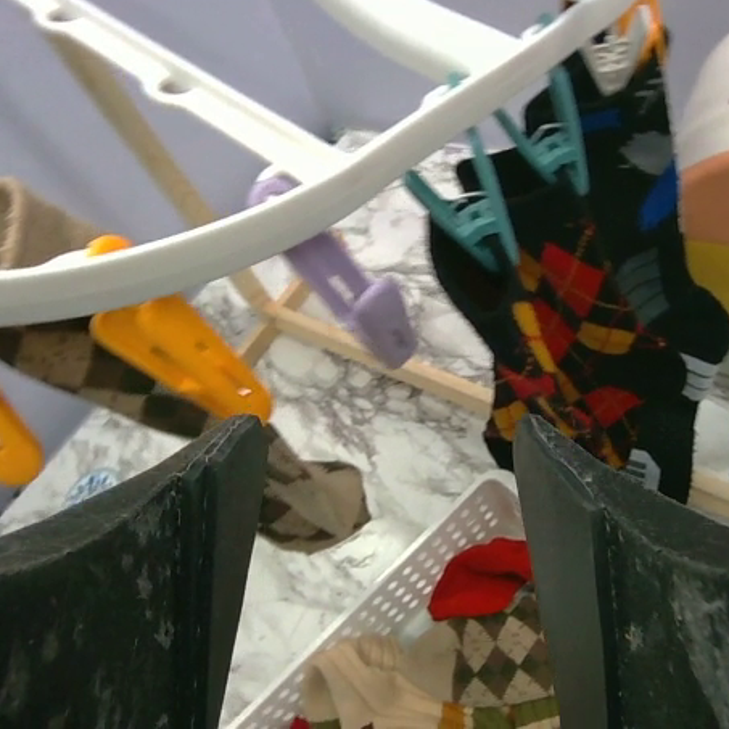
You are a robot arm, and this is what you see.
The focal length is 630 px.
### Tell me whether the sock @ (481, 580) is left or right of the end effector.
right

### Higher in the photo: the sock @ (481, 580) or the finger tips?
The finger tips.

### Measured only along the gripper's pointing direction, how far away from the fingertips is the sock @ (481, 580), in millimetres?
92

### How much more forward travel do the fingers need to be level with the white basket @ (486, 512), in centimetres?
13.8

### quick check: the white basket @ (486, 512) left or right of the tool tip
right

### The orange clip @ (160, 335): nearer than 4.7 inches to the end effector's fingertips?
Yes.

